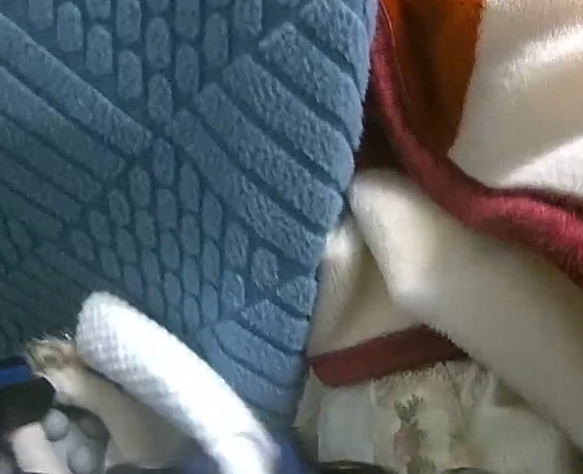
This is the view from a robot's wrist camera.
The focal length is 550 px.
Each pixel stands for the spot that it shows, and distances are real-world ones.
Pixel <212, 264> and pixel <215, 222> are 1.5 centimetres apart.
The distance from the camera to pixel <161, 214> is 17.6 centimetres.
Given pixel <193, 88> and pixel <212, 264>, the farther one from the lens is pixel <212, 264>.
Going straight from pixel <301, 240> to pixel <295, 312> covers 2.6 centimetres.
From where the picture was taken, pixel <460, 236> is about 13.9 centimetres away.
